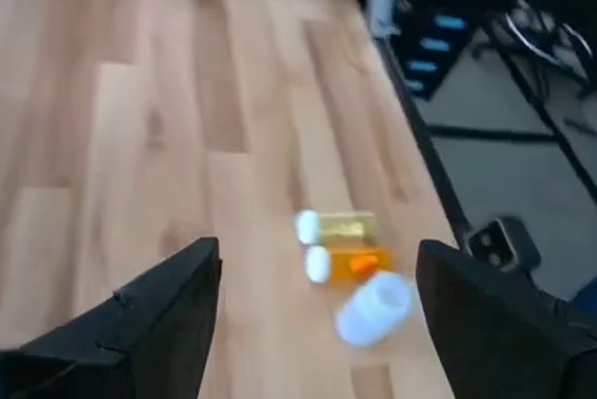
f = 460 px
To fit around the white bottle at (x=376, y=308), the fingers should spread 3.5 centimeters.
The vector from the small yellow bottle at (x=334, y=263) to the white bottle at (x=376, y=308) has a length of 7.4 centimeters.
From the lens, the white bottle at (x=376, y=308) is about 30.0 centimeters away.
